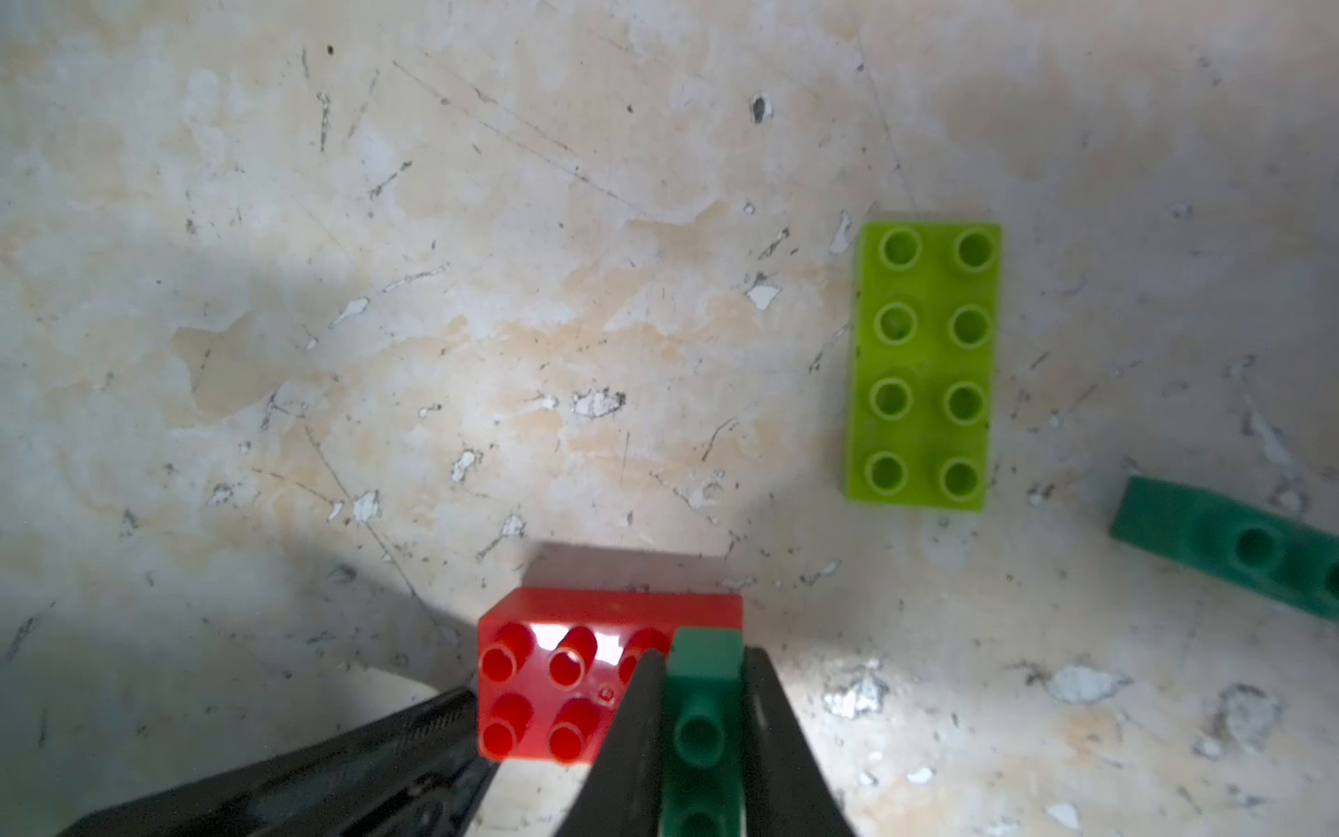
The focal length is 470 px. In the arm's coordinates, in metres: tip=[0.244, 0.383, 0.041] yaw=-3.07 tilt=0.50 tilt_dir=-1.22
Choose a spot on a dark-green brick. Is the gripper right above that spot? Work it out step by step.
Dark-green brick: at (704, 725)
Going straight down, the gripper lands at: (693, 675)
Offset right in the picture ≈ 0.004 m
Offset up in the picture ≈ 0.000 m
Picture right, in the arm's axes = (cos(yaw), sin(yaw)) = (cos(-3.07), sin(-3.07)) = (-0.997, -0.072)
Picture up, in the arm's axes = (-sin(yaw), cos(yaw)) = (0.072, -0.997)
Move = offset right × picture right + offset up × picture up = 0.004 × (-0.997, -0.072) + 0.000 × (0.072, -0.997) = (-0.004, 0.000) m
Target = tip + move = (0.244, 0.383) + (-0.004, 0.000) = (0.240, 0.383) m
Length of the move = √((-0.004)² + 0.000²) = 0.004 m
Lined up (within 0.02 m)? 0.004 < 0.02, so yes
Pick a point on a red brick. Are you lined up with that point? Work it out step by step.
Red brick: at (551, 679)
Going straight down, the gripper lands at: (693, 675)
Offset right in the picture ≈ -0.034 m
Offset up in the picture ≈ -0.007 m
Picture right, in the arm's axes = (cos(yaw), sin(yaw)) = (cos(-3.07), sin(-3.07)) = (-0.997, -0.072)
Picture up, in the arm's axes = (-sin(yaw), cos(yaw)) = (0.072, -0.997)
Move = offset right × picture right + offset up × picture up = -0.034 × (-0.997, -0.072) + (-0.007) × (0.072, -0.997) = (0.033, 0.009) m
Target = tip + move = (0.244, 0.383) + (0.033, 0.009) = (0.277, 0.392) m
Length of the move = √(0.033² + 0.009²) = 0.034 m
Lined up (within 0.02 m)? 0.034 ≥ 0.02, so no
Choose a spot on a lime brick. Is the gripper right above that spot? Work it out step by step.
Lime brick: at (922, 362)
Going straight down, the gripper lands at: (693, 675)
Offset right in the picture ≈ 0.049 m
Offset up in the picture ≈ 0.062 m
Picture right, in the arm's axes = (cos(yaw), sin(yaw)) = (cos(-3.07), sin(-3.07)) = (-0.997, -0.072)
Picture up, in the arm's axes = (-sin(yaw), cos(yaw)) = (0.072, -0.997)
Move = offset right × picture right + offset up × picture up = 0.049 × (-0.997, -0.072) + 0.062 × (0.072, -0.997) = (-0.044, -0.065) m
Target = tip + move = (0.244, 0.383) + (-0.044, -0.065) = (0.200, 0.318) m
Length of the move = √((-0.044)² + (-0.065)²) = 0.078 m
Lined up (within 0.02 m)? 0.078 ≥ 0.02, so no
